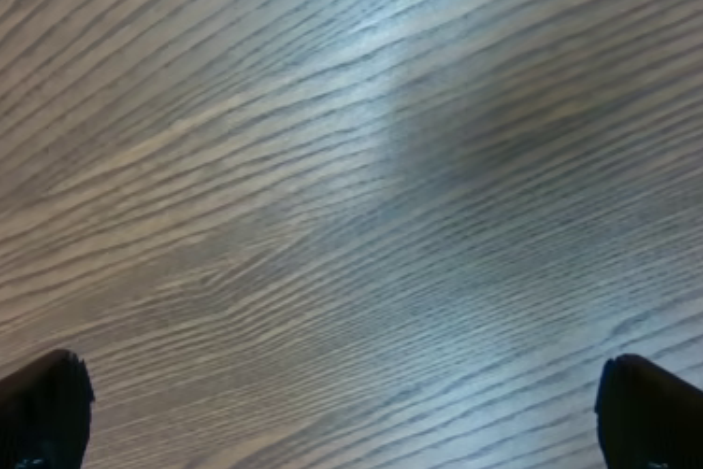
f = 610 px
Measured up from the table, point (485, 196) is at 0 centimetres.
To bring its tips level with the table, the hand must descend 18 centimetres.
